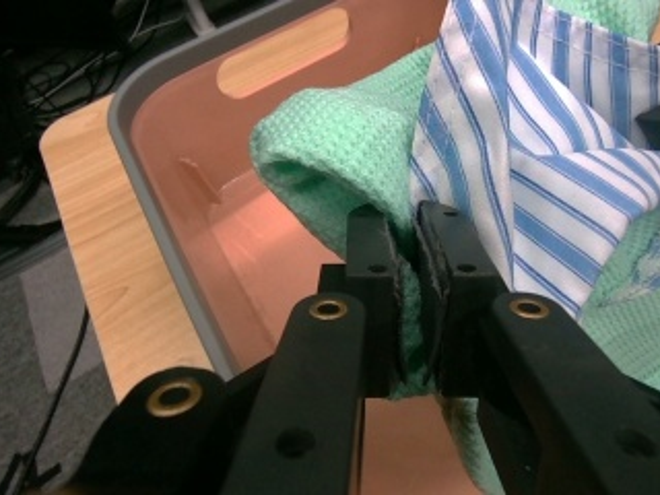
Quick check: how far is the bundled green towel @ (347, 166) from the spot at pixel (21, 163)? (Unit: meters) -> Best guess: 1.556 m.
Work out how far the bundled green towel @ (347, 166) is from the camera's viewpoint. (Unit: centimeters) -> I'd say 10.0 cm.
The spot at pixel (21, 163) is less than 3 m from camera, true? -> yes
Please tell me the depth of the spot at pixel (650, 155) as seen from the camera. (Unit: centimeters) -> Approximately 10.4 cm.
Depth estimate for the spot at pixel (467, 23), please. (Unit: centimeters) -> Roughly 10.7 cm.
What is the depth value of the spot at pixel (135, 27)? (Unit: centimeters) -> It's about 167.0 cm away.
